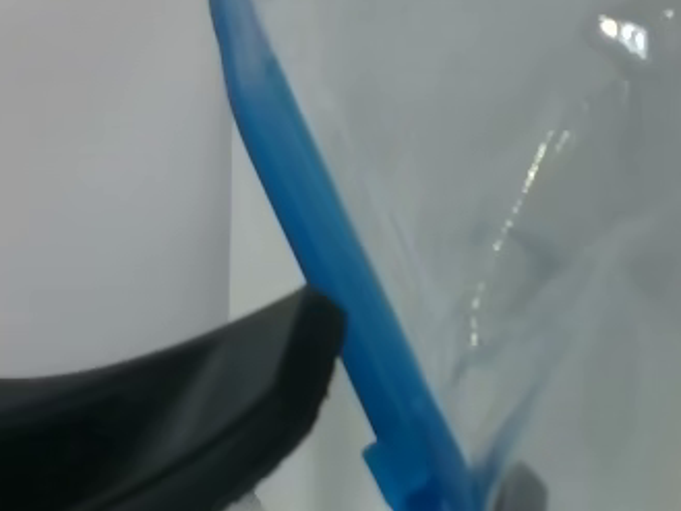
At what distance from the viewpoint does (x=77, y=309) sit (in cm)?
86.6

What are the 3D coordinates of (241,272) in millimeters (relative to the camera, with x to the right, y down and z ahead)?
(-62, 11, 798)

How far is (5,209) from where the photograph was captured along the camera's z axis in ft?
2.728

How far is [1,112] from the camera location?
2.660ft

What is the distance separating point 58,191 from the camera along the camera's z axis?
0.835m

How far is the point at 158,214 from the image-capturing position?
852 millimetres

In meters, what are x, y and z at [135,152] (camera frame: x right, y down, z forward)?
(-0.132, -0.066, 0.836)

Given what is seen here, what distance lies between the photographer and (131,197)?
845 millimetres

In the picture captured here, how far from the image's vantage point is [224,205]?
2.821 feet

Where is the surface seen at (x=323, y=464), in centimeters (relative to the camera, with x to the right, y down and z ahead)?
(-0.9, 10.5, 62.8)

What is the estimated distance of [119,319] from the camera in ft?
2.867

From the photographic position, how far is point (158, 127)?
2.733 feet
